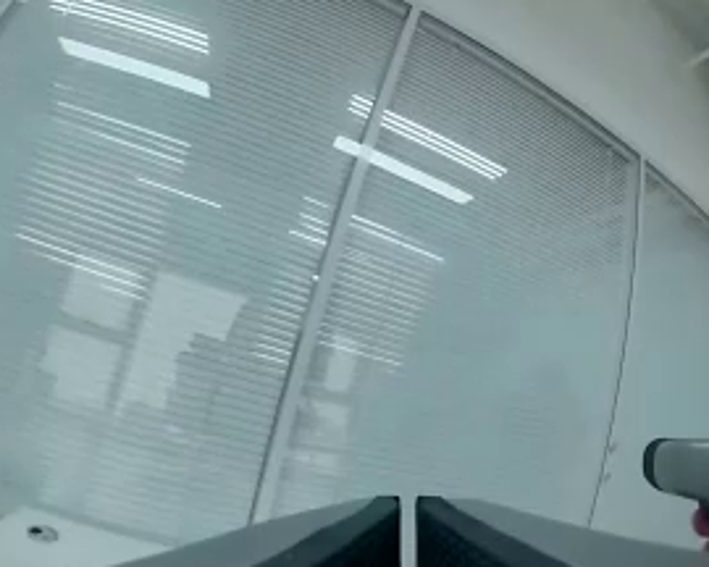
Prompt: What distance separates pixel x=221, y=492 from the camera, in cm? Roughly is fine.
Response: 83

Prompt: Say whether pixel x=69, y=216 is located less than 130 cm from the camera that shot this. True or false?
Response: True

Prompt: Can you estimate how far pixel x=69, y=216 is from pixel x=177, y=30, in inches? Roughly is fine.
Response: 22

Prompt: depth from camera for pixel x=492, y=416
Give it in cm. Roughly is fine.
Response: 102

